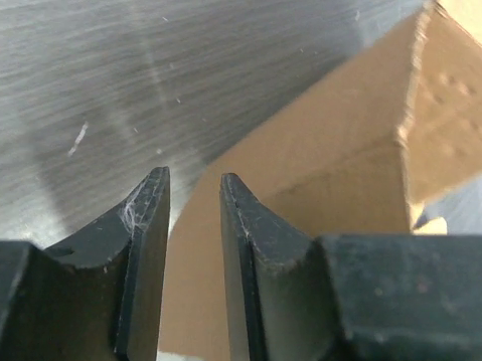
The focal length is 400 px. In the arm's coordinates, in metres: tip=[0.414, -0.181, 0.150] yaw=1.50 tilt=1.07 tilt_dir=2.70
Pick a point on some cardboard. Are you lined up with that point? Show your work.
Cardboard: pixel (373, 114)
Going straight down, the gripper lands at: (78, 164)
Error right in the picture ≈ 0.053 m
Error up in the picture ≈ 0.022 m
Picture right, in the arm's axes = (cos(yaw), sin(yaw)) = (cos(1.50), sin(1.50)) = (0.071, 0.997)
Picture up, in the arm's axes = (-sin(yaw), cos(yaw)) = (-0.997, 0.071)
Move = error right * picture right + error up * picture up = 0.053 * (0.071, 0.997) + 0.022 * (-0.997, 0.071) = (-0.018, 0.054) m
New position = tip + move = (0.414, -0.181) + (-0.018, 0.054) = (0.396, -0.127) m
Distance to move = sqrt((-0.018)^2 + 0.054^2) = 0.057 m
Lined up (within 0.02 m)? 0.057 >= 0.02, so no
